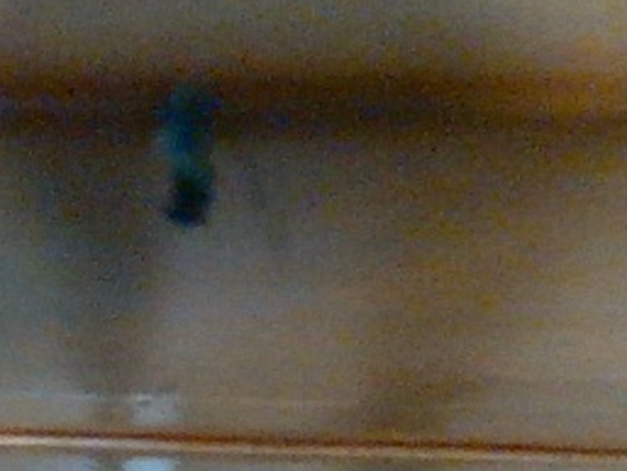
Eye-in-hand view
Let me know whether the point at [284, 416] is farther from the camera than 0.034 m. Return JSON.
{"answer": true}
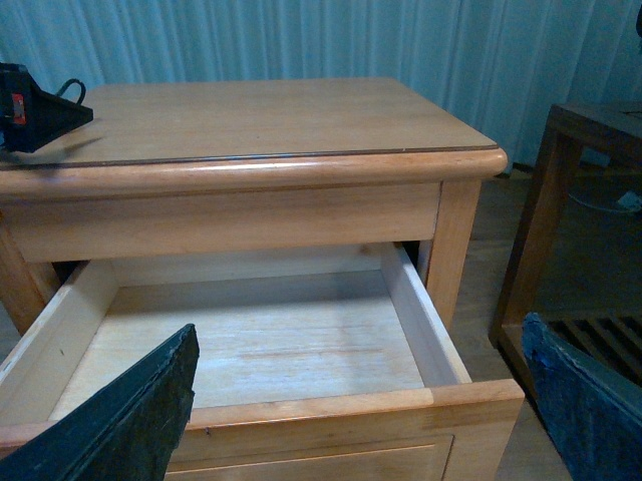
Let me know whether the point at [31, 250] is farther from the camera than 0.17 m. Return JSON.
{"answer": true}
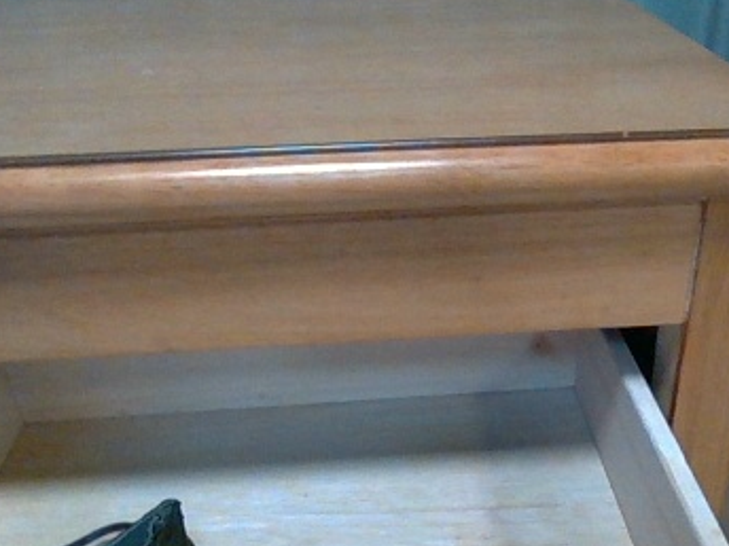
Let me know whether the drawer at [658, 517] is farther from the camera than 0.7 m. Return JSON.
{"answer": false}
